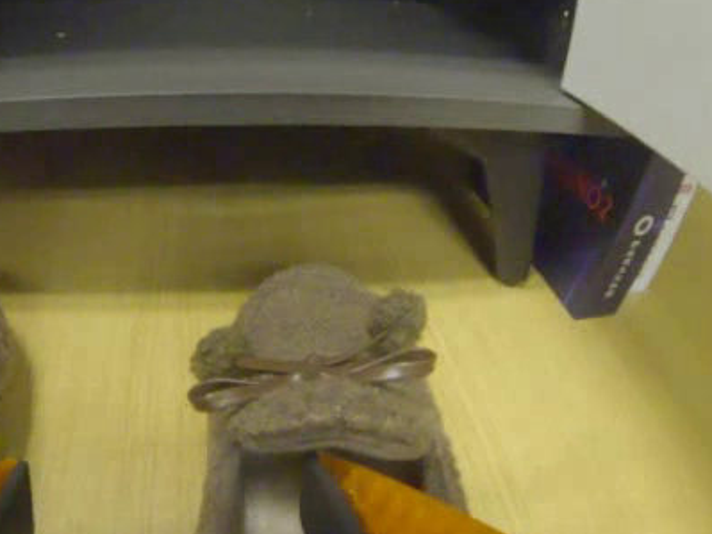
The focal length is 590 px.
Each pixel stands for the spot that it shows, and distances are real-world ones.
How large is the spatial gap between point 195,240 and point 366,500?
0.231 metres

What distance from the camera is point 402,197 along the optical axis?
39.1 cm

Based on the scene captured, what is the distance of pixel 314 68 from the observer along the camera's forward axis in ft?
0.787

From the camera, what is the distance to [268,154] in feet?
1.357

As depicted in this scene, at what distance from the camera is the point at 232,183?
376 mm

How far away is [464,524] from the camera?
11.6 centimetres

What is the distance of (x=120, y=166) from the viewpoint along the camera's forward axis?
37.2 centimetres

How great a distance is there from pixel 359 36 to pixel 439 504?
267mm

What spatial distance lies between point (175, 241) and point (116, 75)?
133 mm

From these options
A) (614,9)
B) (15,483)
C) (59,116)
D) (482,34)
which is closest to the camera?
(15,483)

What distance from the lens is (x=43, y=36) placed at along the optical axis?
24.8 centimetres

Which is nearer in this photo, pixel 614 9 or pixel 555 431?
pixel 614 9

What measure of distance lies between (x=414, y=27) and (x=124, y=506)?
1.097 ft

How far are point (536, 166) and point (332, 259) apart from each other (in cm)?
12.8

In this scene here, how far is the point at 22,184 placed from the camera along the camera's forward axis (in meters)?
0.338

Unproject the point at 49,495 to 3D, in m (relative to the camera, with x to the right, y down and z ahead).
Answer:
(-0.109, 0.104, 0.181)

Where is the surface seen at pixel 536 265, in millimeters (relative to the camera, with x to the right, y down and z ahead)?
(115, 0, 348)

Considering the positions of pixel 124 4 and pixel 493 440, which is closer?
pixel 493 440

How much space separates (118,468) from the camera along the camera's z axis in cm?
19.9

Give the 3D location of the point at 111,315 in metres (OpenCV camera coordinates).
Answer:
(-0.119, 0.028, 0.262)

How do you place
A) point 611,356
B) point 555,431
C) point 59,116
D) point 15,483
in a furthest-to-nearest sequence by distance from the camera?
point 611,356
point 555,431
point 59,116
point 15,483

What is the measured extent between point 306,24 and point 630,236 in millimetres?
225

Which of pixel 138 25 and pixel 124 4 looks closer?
pixel 138 25
